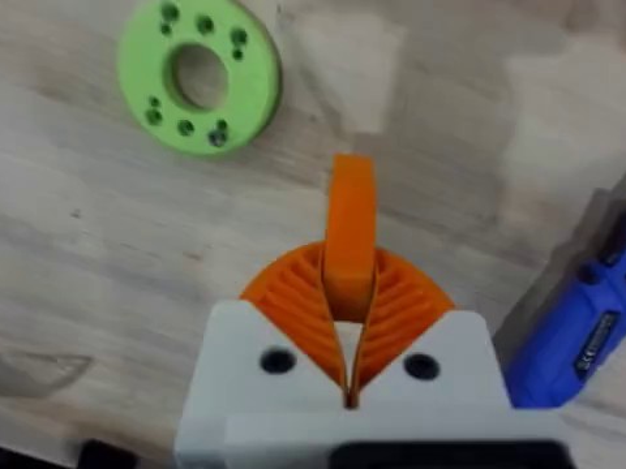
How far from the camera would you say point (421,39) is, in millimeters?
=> 268 mm
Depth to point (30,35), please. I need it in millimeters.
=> 288 mm
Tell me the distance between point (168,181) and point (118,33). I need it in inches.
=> 3.7 in
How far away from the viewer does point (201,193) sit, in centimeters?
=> 32.1 cm
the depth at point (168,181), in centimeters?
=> 32.0 cm
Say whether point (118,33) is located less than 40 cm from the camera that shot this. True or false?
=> True
